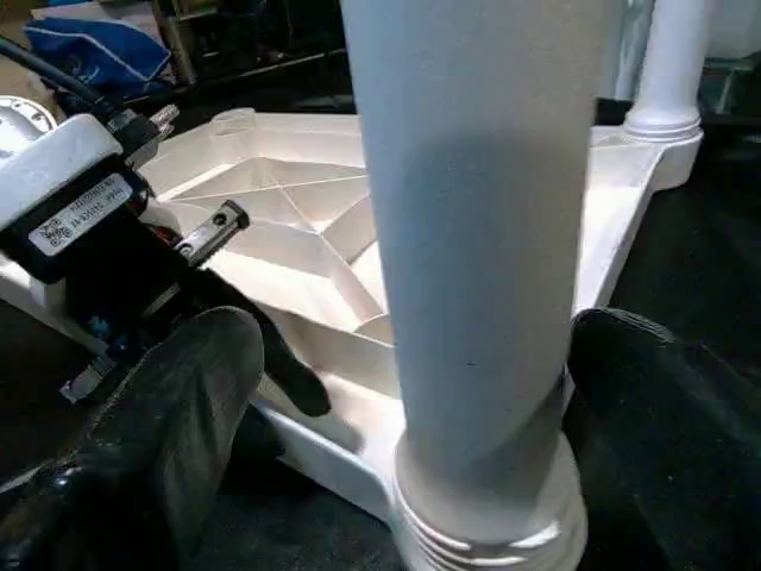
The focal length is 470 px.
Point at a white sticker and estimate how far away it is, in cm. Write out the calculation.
Pixel: (73, 218)
Edges: (36, 248), (126, 182)
Apparent size = √((126 - 36)² + (248 - 182)²) = 112 px
True size ≈ 4.2 cm
Distance from the camera = focal length × true size / apparent size = 470 × 4.2 / 112 = 17.6 cm
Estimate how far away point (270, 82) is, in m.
0.94
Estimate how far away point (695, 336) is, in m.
0.25
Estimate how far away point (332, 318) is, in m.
0.30
